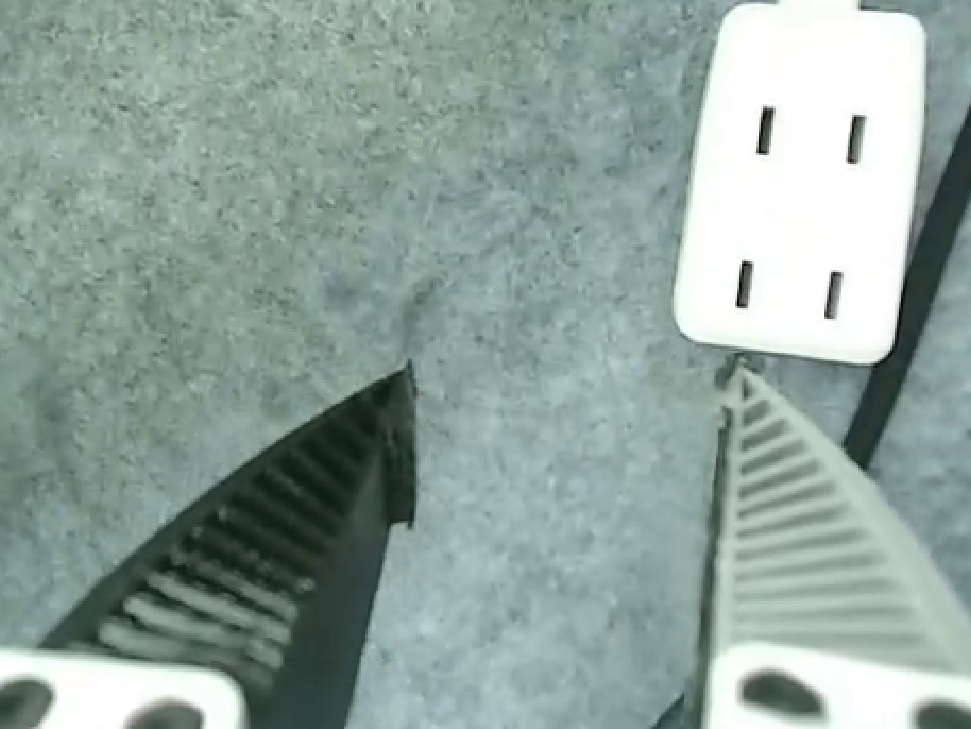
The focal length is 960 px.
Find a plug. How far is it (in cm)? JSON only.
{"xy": [808, 154], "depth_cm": 13.3}
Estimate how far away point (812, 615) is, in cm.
8.4
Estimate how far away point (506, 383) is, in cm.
16.9
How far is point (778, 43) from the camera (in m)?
0.134
